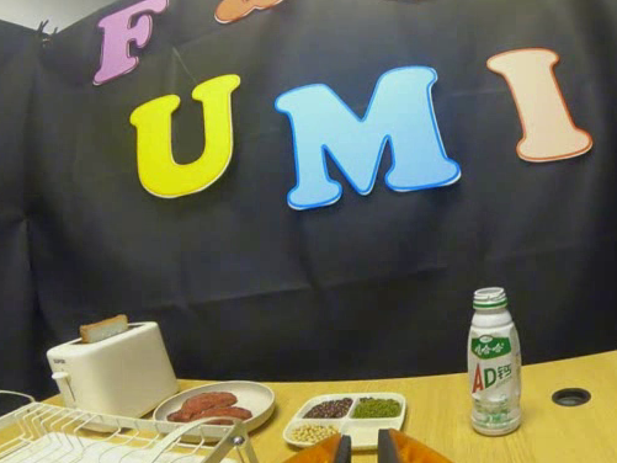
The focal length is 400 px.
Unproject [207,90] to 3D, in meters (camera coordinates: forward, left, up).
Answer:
(0.846, 0.235, 0.367)

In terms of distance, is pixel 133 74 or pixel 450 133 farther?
pixel 133 74

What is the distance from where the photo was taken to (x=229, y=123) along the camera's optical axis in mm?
824

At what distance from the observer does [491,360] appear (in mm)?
361

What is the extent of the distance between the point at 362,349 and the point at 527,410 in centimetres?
37.2

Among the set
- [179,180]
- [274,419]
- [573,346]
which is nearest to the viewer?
[274,419]

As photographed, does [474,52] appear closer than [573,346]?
No

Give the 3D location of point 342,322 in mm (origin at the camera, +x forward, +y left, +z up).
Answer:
(745, -63, -196)

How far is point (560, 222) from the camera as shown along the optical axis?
2.078ft

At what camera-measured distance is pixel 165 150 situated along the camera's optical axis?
863 millimetres

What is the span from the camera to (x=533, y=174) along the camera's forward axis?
65.4 centimetres

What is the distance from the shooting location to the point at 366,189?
2.429ft

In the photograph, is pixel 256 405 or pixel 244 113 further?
pixel 244 113

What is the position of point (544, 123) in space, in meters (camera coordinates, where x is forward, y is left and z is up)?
(0.647, -0.433, 0.250)

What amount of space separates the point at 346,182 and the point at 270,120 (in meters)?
0.224

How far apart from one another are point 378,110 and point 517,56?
32.1cm

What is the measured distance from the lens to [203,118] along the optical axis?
843mm

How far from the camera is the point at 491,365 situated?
0.361m

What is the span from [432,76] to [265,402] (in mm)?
734

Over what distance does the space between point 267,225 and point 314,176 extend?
14.2 centimetres

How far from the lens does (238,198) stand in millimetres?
810

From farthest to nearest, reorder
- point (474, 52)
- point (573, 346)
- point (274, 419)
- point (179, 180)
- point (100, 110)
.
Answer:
1. point (100, 110)
2. point (179, 180)
3. point (474, 52)
4. point (573, 346)
5. point (274, 419)

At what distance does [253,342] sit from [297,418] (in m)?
0.319
